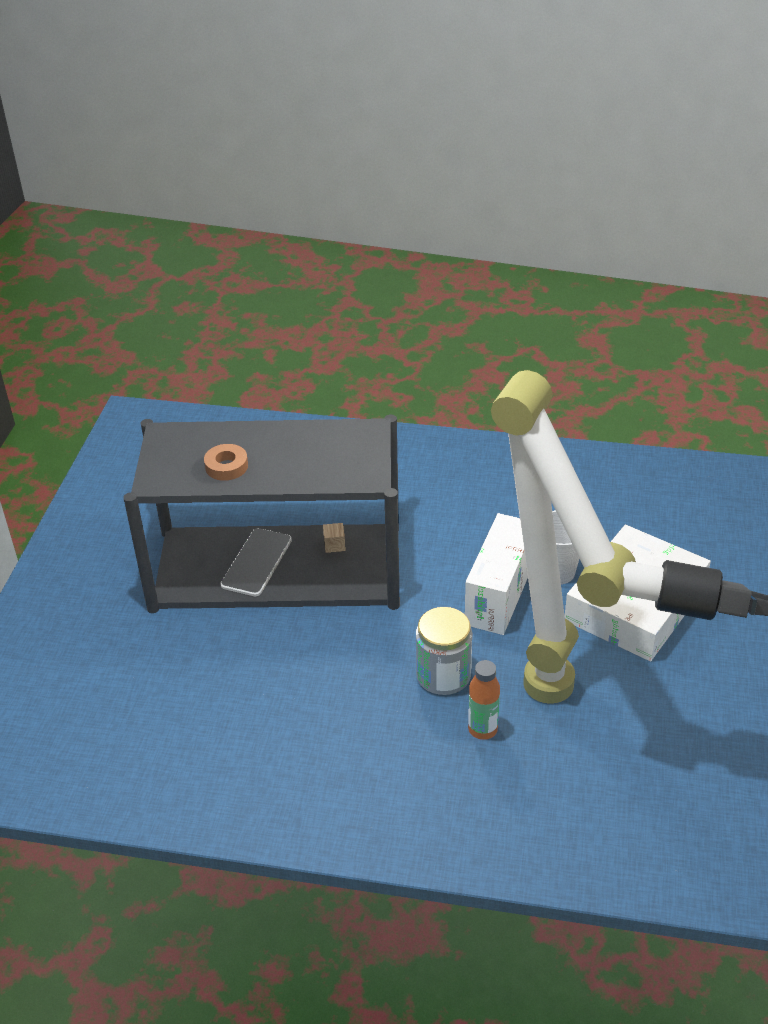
How far off is the bottle near (484, 701) from the phone near (256, 562)?
A) 52 cm
B) 24 cm
C) 35 cm
D) 16 cm
Answer:
A)
How far off is the box near (497, 577) from the surface at (372, 509)?
A) 15 cm
B) 10 cm
C) 23 cm
D) 36 cm
Answer:
D)
How far off is the surface at (450, 387) from the surface at (18, 14)?
A) 458 cm
B) 205 cm
C) 137 cm
D) 306 cm
Answer:
B)
How far off is the surface at (572, 13) from the surface at (177, 594)?
A) 174 cm
B) 580 cm
C) 260 cm
D) 388 cm
Answer:
C)
How far off is the surface at (655, 548) from the surface at (572, 587)?
A) 8 cm
B) 37 cm
C) 4 cm
D) 17 cm
Answer:
D)
camera to the bottle near (484, 701) distance pls
A) 185 cm
B) 1876 cm
C) 401 cm
D) 867 cm
Answer:
A)
